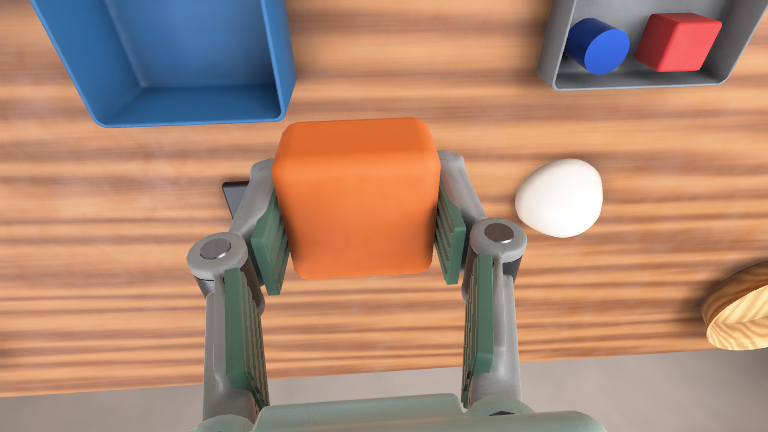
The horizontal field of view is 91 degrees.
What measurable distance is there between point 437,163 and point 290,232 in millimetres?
50

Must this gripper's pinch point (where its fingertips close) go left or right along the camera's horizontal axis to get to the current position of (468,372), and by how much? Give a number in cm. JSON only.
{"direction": "right", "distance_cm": 2.7}

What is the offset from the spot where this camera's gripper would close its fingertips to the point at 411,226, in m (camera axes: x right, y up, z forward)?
(0.017, -0.008, -0.016)

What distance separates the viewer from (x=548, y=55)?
37.3 cm

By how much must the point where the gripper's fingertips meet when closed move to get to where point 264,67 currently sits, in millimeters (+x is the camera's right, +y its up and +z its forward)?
(-111, 143, 244)

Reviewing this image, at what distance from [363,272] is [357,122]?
51 millimetres

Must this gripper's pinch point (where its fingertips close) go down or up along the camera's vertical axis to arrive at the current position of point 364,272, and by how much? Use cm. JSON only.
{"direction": "down", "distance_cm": 2.4}

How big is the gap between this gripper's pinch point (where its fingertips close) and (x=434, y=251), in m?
0.443

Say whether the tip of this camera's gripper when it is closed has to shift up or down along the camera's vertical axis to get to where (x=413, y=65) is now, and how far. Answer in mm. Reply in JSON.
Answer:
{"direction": "up", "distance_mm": 151}

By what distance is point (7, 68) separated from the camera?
14.58 inches

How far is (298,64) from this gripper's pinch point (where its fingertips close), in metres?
0.301

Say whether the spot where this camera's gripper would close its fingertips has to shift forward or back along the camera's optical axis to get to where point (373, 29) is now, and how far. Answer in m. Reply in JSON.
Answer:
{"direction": "forward", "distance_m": 0.234}

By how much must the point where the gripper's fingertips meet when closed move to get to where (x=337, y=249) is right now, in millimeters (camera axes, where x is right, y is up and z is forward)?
(-7, -16, -12)

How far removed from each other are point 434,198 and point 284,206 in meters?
0.045

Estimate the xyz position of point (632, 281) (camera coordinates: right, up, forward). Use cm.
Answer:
(42.0, -11.1, 64.3)

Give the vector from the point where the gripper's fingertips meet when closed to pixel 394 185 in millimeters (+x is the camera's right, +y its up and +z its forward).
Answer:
(11, 4, -26)

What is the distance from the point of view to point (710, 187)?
523mm

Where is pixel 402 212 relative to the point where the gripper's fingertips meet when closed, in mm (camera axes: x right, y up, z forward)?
(14, -4, -20)

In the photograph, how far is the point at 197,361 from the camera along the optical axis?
710 mm

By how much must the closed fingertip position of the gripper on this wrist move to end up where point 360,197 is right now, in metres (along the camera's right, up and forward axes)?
(0.002, 0.001, -0.024)
